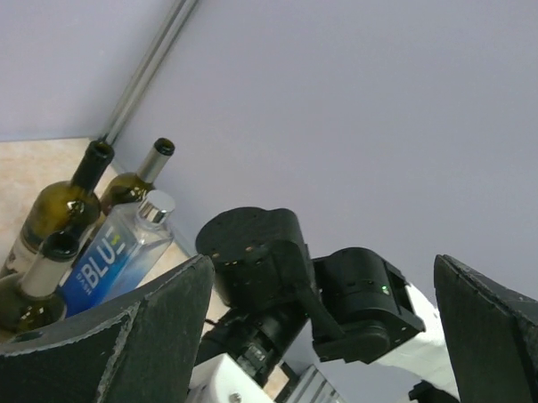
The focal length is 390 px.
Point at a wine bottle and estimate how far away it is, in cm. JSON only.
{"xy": [67, 204], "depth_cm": 47.5}
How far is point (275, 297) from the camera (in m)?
0.267
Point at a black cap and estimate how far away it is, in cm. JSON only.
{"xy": [59, 248], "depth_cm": 33.9}
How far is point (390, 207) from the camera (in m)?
0.724
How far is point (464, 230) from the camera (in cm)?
68.3
